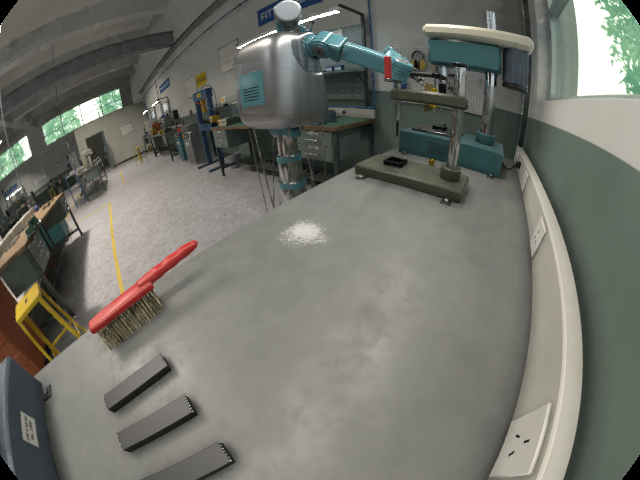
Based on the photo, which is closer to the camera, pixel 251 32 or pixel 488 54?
pixel 488 54

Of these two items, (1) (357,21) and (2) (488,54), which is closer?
(2) (488,54)

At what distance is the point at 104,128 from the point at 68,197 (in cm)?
381.2

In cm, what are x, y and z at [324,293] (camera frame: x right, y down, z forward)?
(0.8, 8.9, 38.1)

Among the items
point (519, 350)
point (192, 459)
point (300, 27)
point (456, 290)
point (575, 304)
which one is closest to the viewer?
point (192, 459)

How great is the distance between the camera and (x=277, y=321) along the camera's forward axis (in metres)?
0.34

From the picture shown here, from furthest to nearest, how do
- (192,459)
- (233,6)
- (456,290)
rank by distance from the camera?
(233,6)
(456,290)
(192,459)

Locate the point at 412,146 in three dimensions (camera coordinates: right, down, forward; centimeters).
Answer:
(43.8, -44.3, 98.0)

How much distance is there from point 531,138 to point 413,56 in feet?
4.41

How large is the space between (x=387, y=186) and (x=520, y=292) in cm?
50.2

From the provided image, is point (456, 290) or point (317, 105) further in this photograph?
point (317, 105)

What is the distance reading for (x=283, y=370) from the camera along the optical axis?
0.27 meters

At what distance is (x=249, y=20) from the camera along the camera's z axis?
2.25 meters

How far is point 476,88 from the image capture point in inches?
52.00

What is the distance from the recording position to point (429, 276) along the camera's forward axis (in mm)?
389

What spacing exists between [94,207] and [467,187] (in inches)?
254.76

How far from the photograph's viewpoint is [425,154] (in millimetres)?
957

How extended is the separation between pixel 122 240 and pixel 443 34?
3566 mm

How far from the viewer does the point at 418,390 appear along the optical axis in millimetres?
232

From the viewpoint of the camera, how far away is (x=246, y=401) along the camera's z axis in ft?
0.77

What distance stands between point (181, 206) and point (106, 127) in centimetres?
1077.1

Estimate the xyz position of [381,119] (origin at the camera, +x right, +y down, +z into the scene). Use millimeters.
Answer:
(629, -1233, 2102)

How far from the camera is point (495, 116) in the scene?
4.435ft
